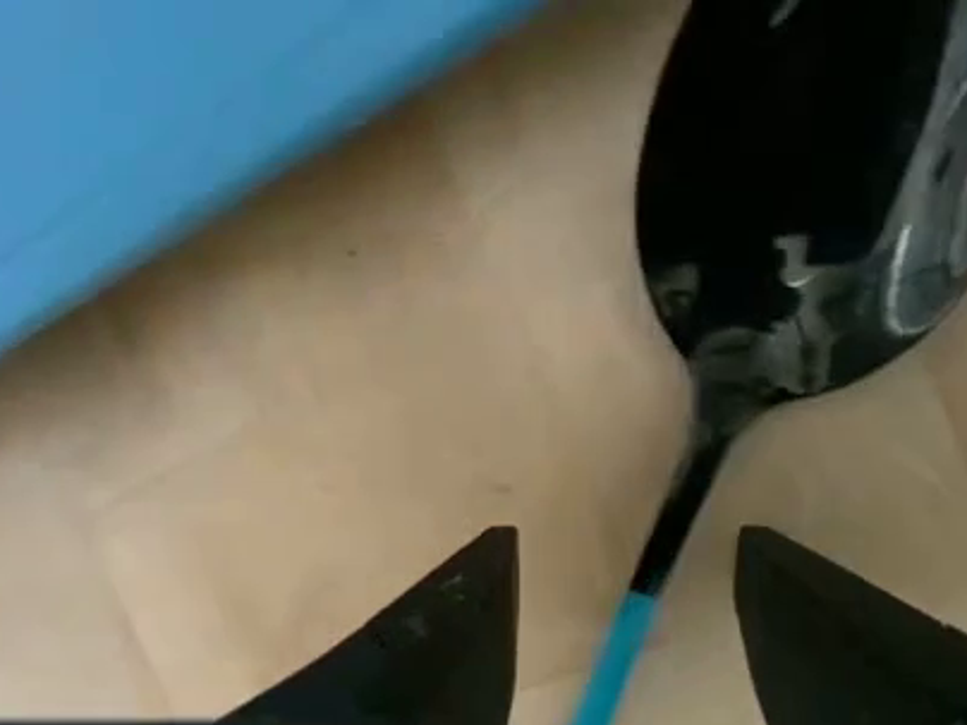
### From what the wrist cam shows, up or down to be dead-on the spoon at (846, 168)?
Head up to aim at the spoon at (846, 168).

### How far do the arm's fingertips sit from the light blue handle at (601, 683), in centimetres?
Distance is 2.3 centimeters.

### Tell me the distance between the camera and the spoon at (846, 168). In centimetres, please.
Roughly 9.0 centimeters from the viewpoint.

### Which way should I jog the tool to line it up with the spoon at (846, 168), left or right?
Pretty sure it's right.

